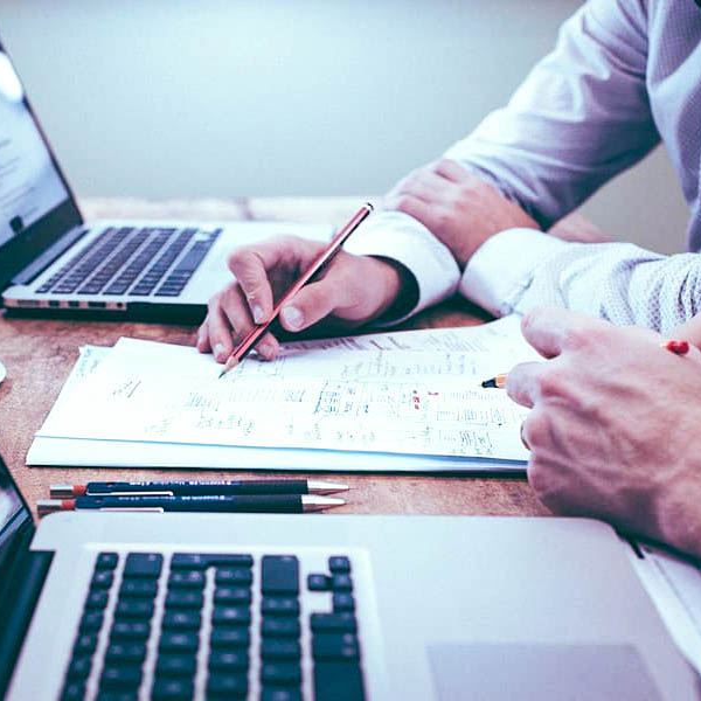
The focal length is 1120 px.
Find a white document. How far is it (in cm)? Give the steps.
Location: (297, 405)
Edges: (44, 423), (521, 409)
Size in pixels = √((521 - 44)² + (423 - 409)²) = 477 px
Real size ≈ 25.9 cm
Depth = focal length × real size / size in pixels = 1120 × 25.9 / 477 = 60.8 cm
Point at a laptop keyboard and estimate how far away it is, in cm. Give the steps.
Location: (134, 262)
Edges: (36, 290), (216, 238)
Size in pixels = √((216 - 36)² + (290 - 238)²) = 187 px
Real size ≈ 13.6 cm
Depth = focal length × real size / size in pixels = 1120 × 13.6 / 187 = 81.5 cm
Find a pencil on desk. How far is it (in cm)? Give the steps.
Location: (199, 488)
Edges: (49, 491), (346, 486)
Size in pixels = √((346 - 49)² + (491 - 486)²) = 297 px
Real size ≈ 14.5 cm
Depth = focal length × real size / size in pixels = 1120 × 14.5 / 297 = 54.7 cm
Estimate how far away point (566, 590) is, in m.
0.481
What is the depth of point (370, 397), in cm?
61.5
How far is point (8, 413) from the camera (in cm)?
63.0
